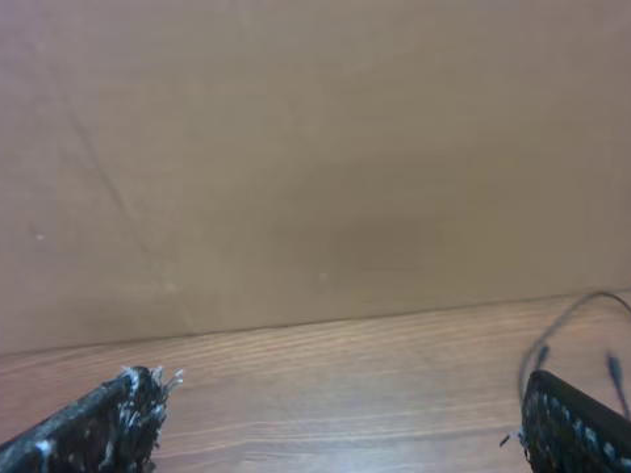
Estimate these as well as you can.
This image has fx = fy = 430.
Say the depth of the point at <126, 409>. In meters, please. 0.080
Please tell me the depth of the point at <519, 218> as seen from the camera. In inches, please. 18.8
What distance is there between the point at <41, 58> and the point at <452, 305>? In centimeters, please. 54.2
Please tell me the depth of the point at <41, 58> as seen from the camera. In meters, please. 0.327
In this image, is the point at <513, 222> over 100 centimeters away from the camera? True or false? False.
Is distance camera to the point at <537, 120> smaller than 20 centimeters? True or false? False.
